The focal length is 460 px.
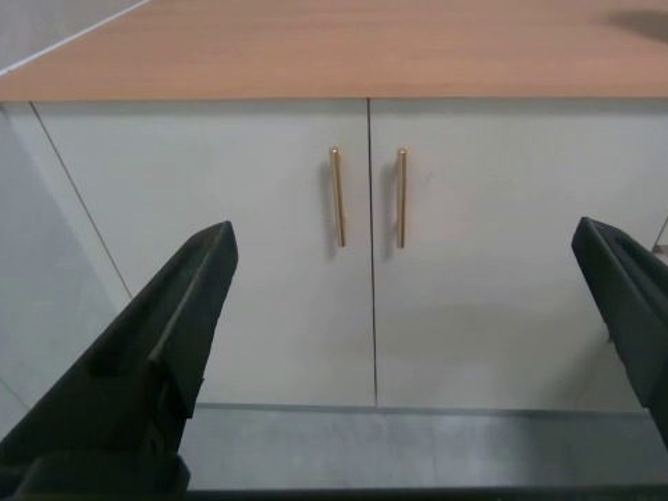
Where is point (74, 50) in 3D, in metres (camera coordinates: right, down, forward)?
(-0.315, -0.244, 0.586)

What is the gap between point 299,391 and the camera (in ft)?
2.71

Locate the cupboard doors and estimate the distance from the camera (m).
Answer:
(489,251), 0.572 m

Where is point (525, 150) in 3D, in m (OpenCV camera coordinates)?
(0.205, -0.107, 0.475)

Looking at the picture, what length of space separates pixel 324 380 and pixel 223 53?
0.53 meters

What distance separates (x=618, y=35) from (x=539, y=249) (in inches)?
11.26

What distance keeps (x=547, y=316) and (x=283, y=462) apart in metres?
0.59

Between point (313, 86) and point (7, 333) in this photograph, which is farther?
point (7, 333)

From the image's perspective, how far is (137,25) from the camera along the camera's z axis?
688mm

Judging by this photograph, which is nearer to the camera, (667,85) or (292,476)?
(667,85)

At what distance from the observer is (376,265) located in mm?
606

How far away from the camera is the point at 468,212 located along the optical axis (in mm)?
535

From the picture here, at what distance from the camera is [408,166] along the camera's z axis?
1.647 feet

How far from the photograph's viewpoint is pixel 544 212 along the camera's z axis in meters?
0.52

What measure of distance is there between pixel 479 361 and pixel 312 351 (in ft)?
0.90

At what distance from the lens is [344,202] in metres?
0.55

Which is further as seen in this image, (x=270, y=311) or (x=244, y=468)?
(x=244, y=468)

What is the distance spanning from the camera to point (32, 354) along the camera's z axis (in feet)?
1.84
